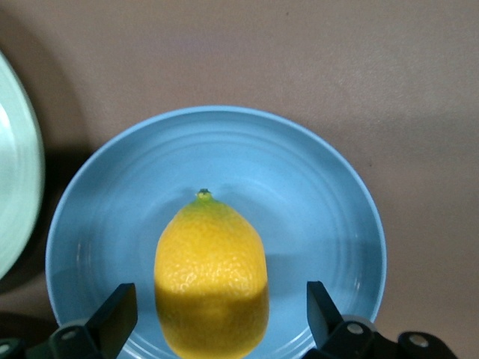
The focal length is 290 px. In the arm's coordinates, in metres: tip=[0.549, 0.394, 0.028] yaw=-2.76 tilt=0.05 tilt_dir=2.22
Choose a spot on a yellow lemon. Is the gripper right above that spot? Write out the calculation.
Yellow lemon: pixel (211, 284)
Going straight down, the gripper lands at: (222, 286)
Gap right in the image ≈ -0.002 m
Gap up in the image ≈ 0.018 m
Image right, in the arm's axes = (cos(yaw), sin(yaw)) = (cos(-2.76), sin(-2.76)) = (-0.928, -0.372)
Image up, in the arm's axes = (-sin(yaw), cos(yaw)) = (0.372, -0.928)
Move = gap right * image right + gap up * image up = -0.002 * (-0.928, -0.372) + 0.018 * (0.372, -0.928) = (0.009, -0.016) m
Goal = tip + move = (0.549, 0.394) + (0.009, -0.016) = (0.558, 0.378) m
Distance to move = sqrt(0.009^2 + (-0.016)^2) = 0.018 m
Lined up (within 0.02 m)? 0.018 < 0.02, so yes
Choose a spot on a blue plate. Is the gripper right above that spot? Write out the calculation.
Blue plate: pixel (314, 194)
Going straight down, the gripper lands at: (222, 286)
Gap right in the image ≈ 0.055 m
Gap up in the image ≈ 0.049 m
Image right, in the arm's axes = (cos(yaw), sin(yaw)) = (cos(-2.76), sin(-2.76)) = (-0.928, -0.372)
Image up, in the arm's axes = (-sin(yaw), cos(yaw)) = (0.372, -0.928)
Move = gap right * image right + gap up * image up = 0.055 * (-0.928, -0.372) + 0.049 * (0.372, -0.928) = (-0.033, -0.066) m
Goal = tip + move = (0.549, 0.394) + (-0.033, -0.066) = (0.516, 0.328) m
Distance to move = sqrt((-0.033)^2 + (-0.066)^2) = 0.074 m
Lined up (within 0.02 m)? 0.074 >= 0.02, so no
